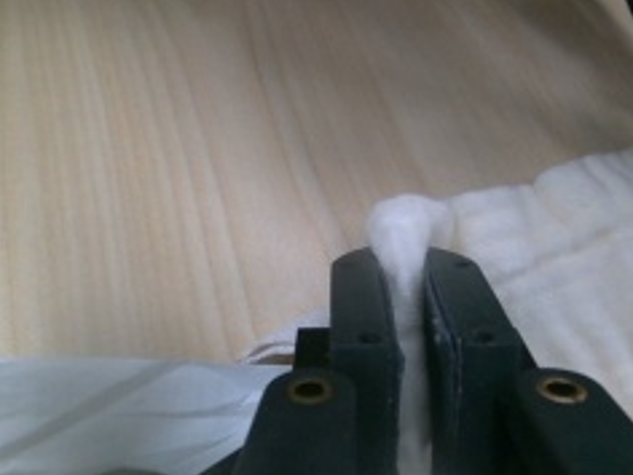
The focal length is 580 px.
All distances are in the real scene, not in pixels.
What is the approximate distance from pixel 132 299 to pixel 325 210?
4.6 cm

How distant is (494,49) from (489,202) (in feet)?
0.156

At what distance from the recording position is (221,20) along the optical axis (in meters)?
0.168

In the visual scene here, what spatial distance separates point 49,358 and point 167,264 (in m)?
0.033

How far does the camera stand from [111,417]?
9.7 centimetres

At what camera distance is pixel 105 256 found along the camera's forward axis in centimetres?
13.3

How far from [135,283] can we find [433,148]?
0.074 m

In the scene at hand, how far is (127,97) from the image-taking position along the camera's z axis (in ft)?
0.516

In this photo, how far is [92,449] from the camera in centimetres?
9.5

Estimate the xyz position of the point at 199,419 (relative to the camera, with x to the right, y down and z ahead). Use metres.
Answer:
(-0.019, 0.030, 0.095)

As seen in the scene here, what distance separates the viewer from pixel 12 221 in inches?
5.56

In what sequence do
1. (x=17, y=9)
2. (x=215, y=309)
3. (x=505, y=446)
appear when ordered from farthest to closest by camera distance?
1. (x=17, y=9)
2. (x=215, y=309)
3. (x=505, y=446)

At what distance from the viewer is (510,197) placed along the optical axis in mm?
128

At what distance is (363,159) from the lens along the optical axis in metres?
0.138

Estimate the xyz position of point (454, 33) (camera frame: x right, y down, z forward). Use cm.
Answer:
(3.7, -5.4, 15.5)

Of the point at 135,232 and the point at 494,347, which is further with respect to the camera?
the point at 135,232

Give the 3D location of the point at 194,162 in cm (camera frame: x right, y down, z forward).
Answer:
(-2.9, -1.8, 14.3)

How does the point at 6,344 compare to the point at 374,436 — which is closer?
the point at 374,436

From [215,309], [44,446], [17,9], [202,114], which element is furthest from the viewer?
[17,9]

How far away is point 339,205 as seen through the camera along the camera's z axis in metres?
0.132

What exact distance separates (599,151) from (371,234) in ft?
0.205

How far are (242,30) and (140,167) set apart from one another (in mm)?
50

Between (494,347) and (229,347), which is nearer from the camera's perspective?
(494,347)
